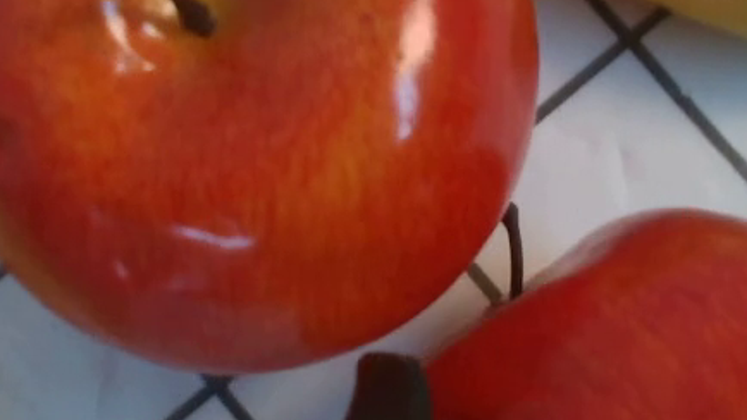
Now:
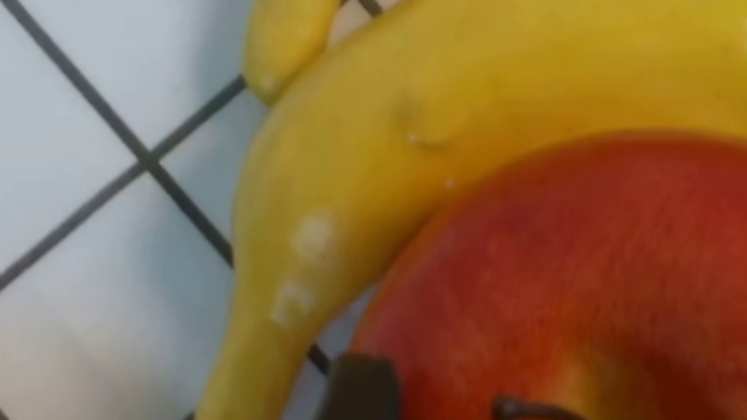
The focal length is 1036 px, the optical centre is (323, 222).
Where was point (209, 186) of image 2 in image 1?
out of view
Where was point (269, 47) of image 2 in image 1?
out of view
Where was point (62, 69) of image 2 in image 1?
out of view
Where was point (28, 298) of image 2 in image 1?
out of view
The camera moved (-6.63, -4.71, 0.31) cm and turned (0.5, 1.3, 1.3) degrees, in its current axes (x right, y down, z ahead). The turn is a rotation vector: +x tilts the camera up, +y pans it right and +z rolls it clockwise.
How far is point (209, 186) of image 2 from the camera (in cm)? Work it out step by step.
Same point in image 1: out of view, so can't triangulate
Depth ≈ 18.4 cm
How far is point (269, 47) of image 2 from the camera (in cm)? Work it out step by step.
Same point in image 1: out of view, so can't triangulate
Depth ≈ 15.9 cm
